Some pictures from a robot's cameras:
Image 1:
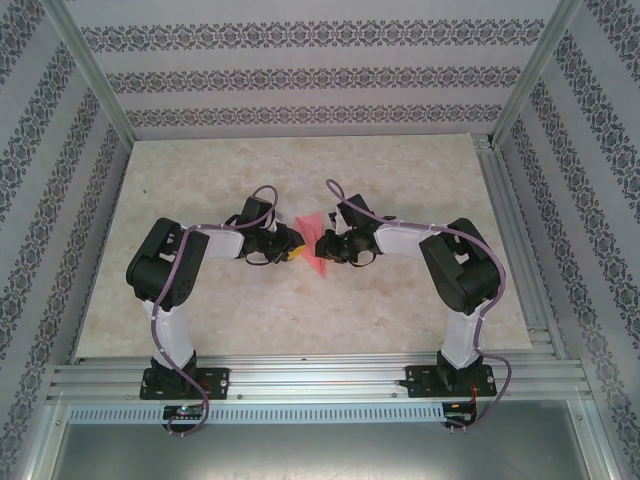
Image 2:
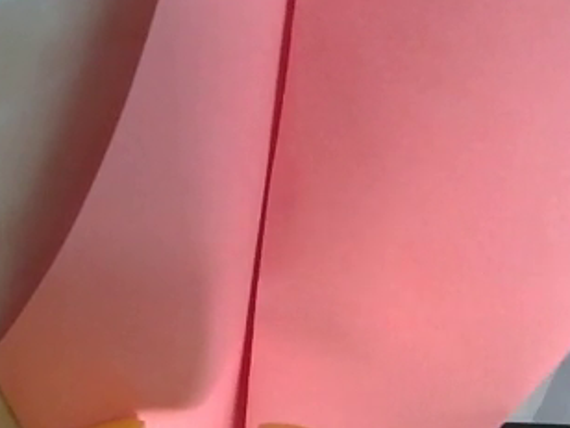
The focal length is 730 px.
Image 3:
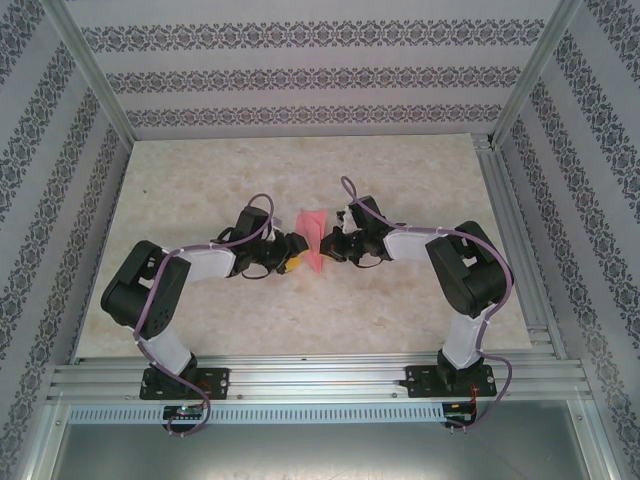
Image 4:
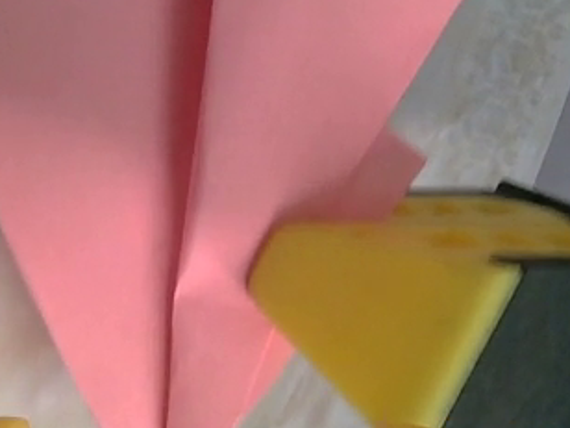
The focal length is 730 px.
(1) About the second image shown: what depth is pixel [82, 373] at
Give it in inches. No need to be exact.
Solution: 3 inches
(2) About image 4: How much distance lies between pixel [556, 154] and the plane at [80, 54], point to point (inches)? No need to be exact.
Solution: 25 inches
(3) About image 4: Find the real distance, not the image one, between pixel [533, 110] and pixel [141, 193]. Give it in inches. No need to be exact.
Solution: 16 inches
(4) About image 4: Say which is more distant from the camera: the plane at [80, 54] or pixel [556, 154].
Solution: pixel [556, 154]
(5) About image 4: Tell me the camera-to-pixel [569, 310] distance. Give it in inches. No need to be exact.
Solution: 4 inches
